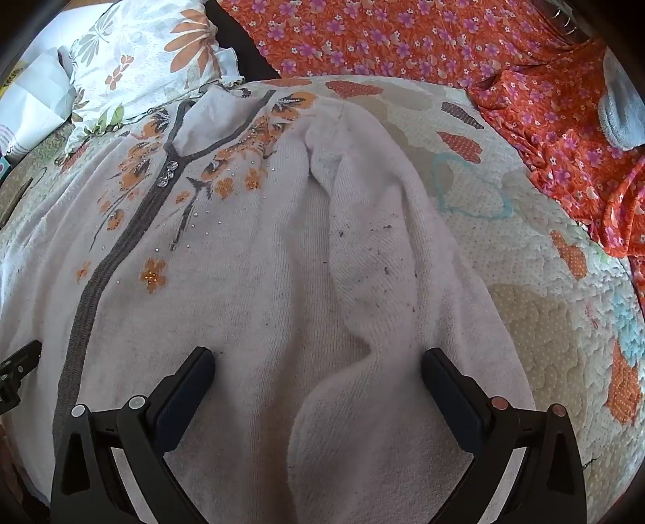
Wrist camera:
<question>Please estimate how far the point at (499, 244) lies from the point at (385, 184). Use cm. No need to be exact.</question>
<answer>9</answer>
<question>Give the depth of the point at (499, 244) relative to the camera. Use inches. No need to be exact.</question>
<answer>5</answer>
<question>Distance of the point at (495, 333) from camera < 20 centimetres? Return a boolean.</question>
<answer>true</answer>
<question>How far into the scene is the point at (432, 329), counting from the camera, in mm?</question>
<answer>104</answer>
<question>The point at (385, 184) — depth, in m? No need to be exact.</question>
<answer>0.14</answer>
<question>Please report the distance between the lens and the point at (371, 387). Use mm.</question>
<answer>88</answer>
